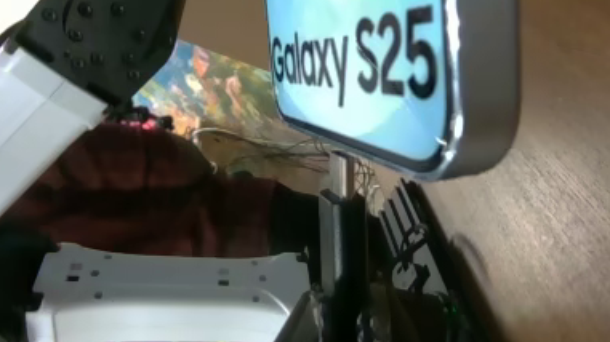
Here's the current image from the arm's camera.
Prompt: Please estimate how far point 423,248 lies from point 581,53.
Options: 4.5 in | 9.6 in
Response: 9.6 in

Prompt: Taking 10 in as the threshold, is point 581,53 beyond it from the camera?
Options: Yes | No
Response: Yes

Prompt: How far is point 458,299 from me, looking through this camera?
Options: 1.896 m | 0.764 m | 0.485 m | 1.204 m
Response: 0.485 m

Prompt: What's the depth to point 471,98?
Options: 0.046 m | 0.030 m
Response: 0.046 m

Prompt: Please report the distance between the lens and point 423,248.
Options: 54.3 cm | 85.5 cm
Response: 54.3 cm

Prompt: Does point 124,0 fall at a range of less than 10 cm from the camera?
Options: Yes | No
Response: No

